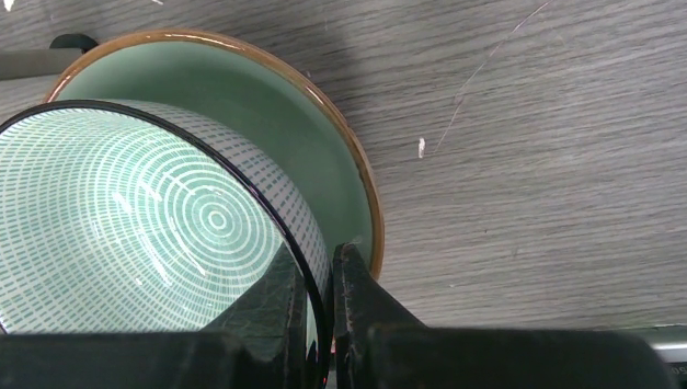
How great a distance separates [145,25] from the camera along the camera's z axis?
0.192 metres

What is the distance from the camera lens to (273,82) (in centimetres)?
13.7

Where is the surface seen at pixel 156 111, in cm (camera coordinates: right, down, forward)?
(-4.3, -1.9, 10.7)

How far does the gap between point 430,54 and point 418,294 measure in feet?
0.344

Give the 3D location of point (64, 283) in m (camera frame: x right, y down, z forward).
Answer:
(-0.091, 0.029, 0.152)

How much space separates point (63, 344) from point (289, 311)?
2.30 inches

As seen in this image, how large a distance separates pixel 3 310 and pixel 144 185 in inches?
2.22

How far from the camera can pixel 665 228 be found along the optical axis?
189 millimetres

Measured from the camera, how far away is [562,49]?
17.2 centimetres

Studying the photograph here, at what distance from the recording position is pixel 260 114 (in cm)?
13.8

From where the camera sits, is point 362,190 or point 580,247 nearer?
point 362,190

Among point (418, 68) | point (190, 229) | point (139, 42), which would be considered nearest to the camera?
point (139, 42)

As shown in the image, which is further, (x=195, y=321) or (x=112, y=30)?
(x=112, y=30)

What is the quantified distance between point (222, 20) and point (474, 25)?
0.097 metres

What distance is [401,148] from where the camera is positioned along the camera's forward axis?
0.636 ft

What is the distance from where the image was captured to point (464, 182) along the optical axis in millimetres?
195

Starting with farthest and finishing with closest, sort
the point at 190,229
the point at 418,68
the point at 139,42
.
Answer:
the point at 418,68
the point at 190,229
the point at 139,42

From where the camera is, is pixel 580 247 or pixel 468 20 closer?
pixel 468 20

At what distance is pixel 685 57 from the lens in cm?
16.7

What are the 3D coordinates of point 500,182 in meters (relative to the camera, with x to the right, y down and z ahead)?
(0.063, -0.005, 0.193)

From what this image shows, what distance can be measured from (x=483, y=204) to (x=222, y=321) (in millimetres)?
138

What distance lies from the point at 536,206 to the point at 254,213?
0.116m

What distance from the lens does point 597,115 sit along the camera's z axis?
0.178m
